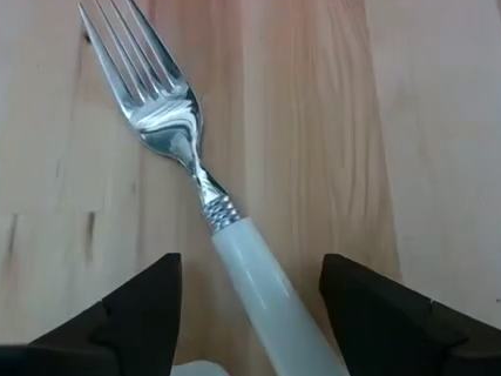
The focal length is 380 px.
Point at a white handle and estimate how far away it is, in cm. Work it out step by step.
Location: (310, 369)
Edge pixels: (260, 335), (306, 312)
Apparent size = sqrt((306 - 260)**2 + (335 - 312)**2) = 51 px
Physical size ~ 1.4 cm
Depth = focal length * physical size / apparent size = 380 * 1.4 / 51 = 10.4 cm
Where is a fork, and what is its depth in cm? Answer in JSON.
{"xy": [156, 96], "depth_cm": 12.1}
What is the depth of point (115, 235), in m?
0.114
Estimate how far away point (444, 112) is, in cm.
11.4
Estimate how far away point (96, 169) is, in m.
0.121
